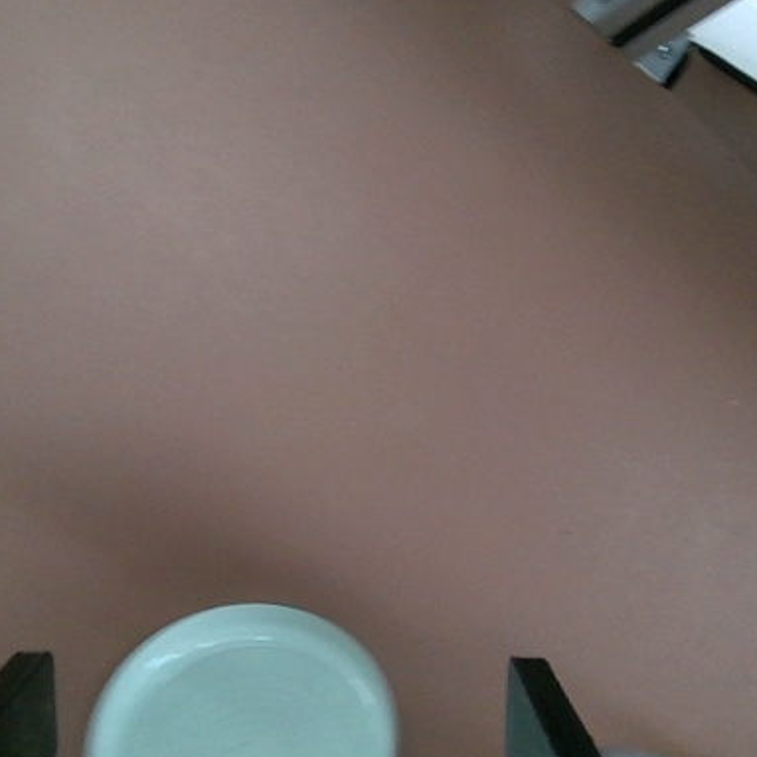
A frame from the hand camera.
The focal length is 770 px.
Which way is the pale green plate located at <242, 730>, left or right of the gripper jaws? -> Left, no doubt.
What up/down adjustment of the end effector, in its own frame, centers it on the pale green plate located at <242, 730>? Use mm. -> Move 163 millimetres down.
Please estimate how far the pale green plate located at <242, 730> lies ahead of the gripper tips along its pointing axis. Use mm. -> Estimated 264 millimetres.
